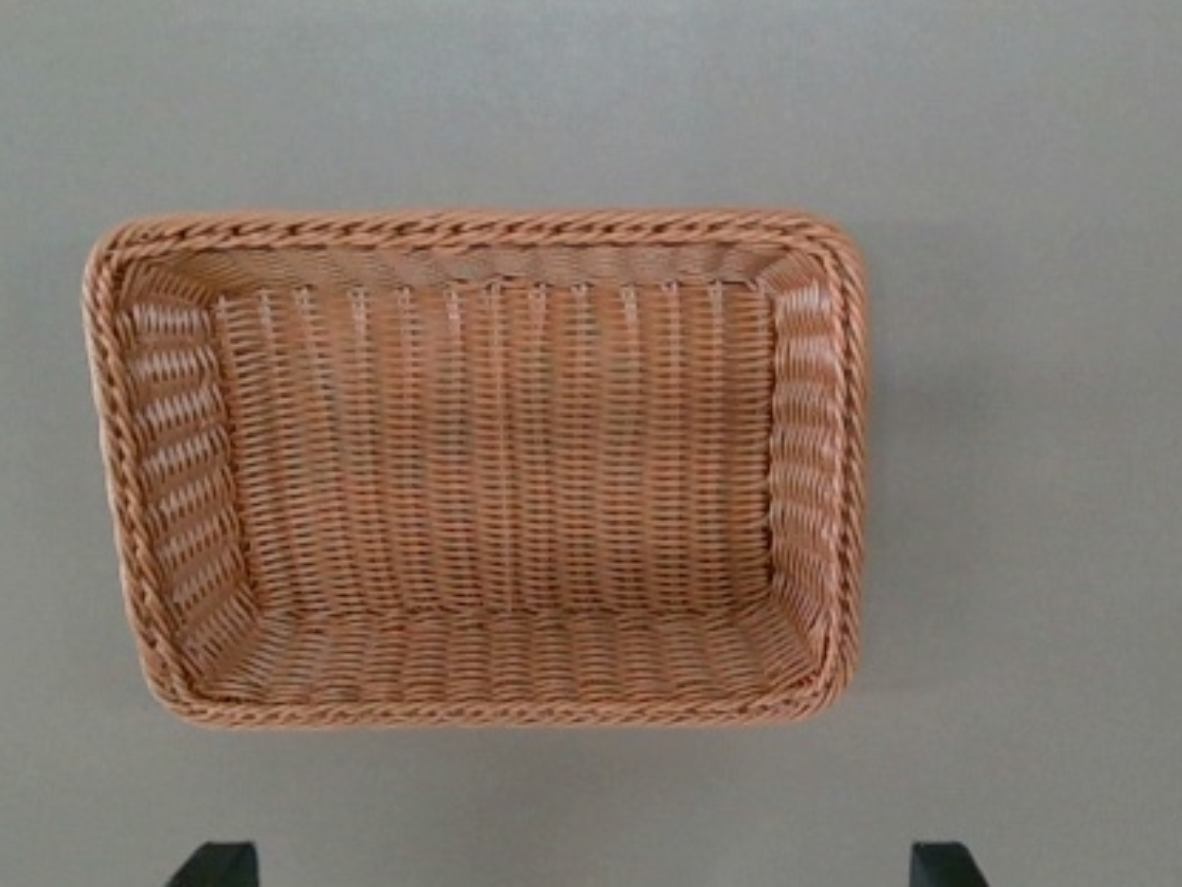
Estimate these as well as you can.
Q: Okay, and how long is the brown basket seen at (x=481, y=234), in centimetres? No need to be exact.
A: 34
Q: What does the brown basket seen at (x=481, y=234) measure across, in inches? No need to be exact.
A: 9
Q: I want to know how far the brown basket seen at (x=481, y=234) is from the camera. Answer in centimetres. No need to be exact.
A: 47
